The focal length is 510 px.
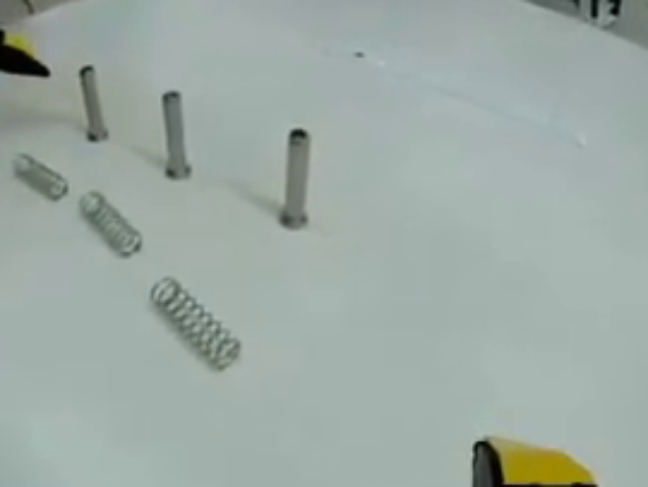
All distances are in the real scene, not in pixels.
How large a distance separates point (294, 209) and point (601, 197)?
0.259 m

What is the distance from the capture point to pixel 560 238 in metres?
0.322

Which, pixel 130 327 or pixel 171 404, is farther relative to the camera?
pixel 130 327

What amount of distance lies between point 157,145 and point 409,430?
0.867ft

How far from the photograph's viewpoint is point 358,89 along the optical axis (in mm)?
458

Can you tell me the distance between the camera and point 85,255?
0.260 meters

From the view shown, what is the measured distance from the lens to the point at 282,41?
21.46 inches

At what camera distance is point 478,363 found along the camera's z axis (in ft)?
0.783

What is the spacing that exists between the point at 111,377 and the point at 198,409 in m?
0.042

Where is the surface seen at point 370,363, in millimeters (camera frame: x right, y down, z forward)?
(23, 55, 231)

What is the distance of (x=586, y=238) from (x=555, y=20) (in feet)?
2.260

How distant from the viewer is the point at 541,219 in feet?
1.101

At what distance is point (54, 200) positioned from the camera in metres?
0.292

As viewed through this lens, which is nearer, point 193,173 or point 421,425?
point 421,425

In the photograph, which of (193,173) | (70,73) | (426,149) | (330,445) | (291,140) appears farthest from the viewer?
(70,73)

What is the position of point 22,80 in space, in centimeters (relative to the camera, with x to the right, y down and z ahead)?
(-30.1, -17.2, 43.6)

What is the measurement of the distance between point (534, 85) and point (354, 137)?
0.283 meters

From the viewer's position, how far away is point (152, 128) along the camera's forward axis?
1.219 ft

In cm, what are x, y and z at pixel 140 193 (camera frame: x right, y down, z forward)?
(-11.6, -3.2, 30.8)

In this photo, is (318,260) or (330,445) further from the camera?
(318,260)

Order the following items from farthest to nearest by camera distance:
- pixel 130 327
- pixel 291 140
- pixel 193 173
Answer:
pixel 193 173 > pixel 291 140 > pixel 130 327

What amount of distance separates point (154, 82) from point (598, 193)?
40.4 cm

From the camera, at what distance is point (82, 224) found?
27.8cm
